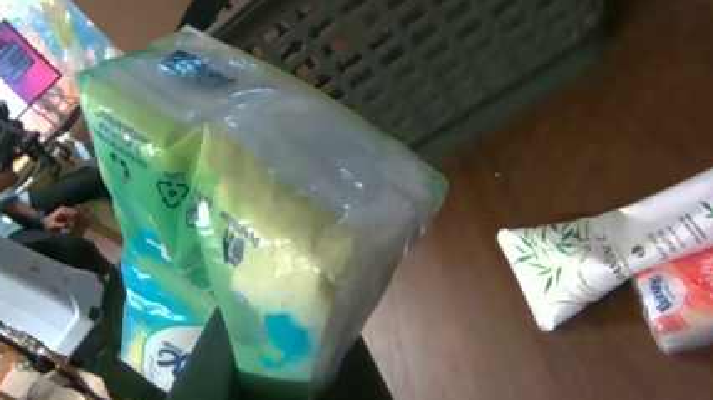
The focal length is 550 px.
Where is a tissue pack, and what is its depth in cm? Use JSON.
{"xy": [248, 221], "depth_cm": 6.8}
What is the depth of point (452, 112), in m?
0.583
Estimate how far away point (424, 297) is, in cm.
48.3
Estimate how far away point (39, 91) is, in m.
2.529
